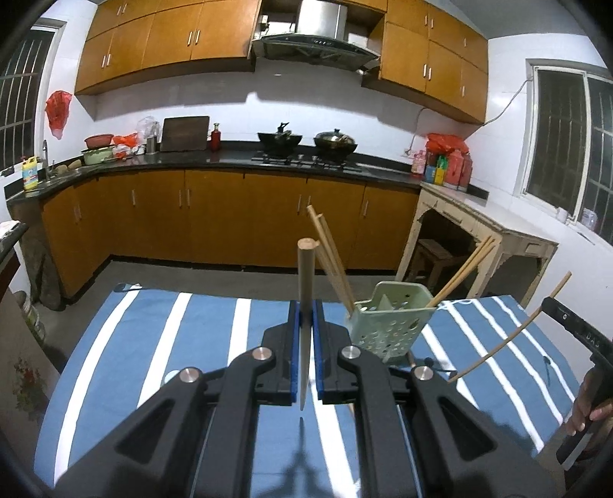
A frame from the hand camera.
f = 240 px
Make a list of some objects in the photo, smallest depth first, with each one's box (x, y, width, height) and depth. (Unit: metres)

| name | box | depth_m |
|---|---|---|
| green plastic basket | [348, 281, 88, 81] | 0.303 |
| wooden stool | [407, 239, 61, 53] | 1.294 |
| black wok | [258, 123, 45, 35] | 1.405 |
| red plastic bag | [113, 133, 25, 16] | 1.422 |
| black gas stove | [251, 151, 111, 21] | 1.452 |
| black wok | [314, 138, 43, 24] | 1.504 |
| dark cutting board | [160, 116, 50, 36] | 1.543 |
| red bottle | [443, 150, 21, 40] | 1.562 |
| red bottle | [210, 123, 11, 29] | 1.577 |
| red bottle | [458, 153, 15, 39] | 1.665 |
| red plastic bag | [426, 133, 43, 21] | 1.709 |

